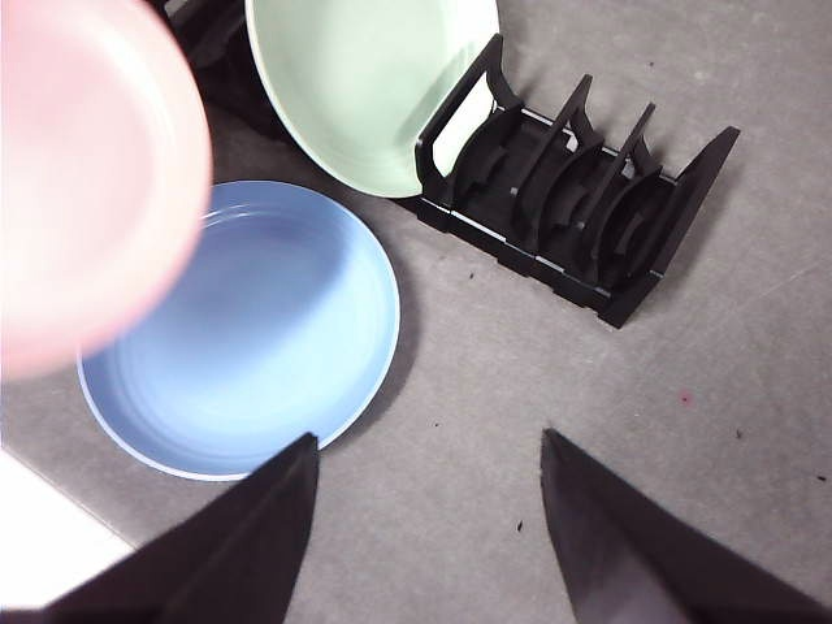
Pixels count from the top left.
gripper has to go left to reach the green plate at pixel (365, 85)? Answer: Yep
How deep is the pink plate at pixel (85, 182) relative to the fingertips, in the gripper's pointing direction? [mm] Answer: The axial distance from the jaws to the pink plate at pixel (85, 182) is 178 mm.
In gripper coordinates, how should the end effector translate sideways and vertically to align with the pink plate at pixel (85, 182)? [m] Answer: The alignment correction needed for the pink plate at pixel (85, 182) in the tool frame is 0.162 m to the left and 0.028 m up.
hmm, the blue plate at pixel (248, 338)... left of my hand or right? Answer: To reach the blue plate at pixel (248, 338), the hand has to go left.
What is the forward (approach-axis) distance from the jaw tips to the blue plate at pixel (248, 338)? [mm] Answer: To be level with the blue plate at pixel (248, 338), the gripper must still advance 247 mm.
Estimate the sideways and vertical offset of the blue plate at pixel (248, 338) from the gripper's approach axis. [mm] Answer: The sideways and vertical offset from the gripper's axis to the blue plate at pixel (248, 338) is 116 mm to the left and 84 mm down.
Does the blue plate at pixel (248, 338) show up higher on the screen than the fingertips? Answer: Yep.
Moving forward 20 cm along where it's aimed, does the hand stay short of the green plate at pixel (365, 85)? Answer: Yep
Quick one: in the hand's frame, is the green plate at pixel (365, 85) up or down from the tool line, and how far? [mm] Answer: The gripper's vertical error to the green plate at pixel (365, 85), expressed in its own frame, is 70 mm up.
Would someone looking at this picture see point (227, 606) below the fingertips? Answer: Yep.
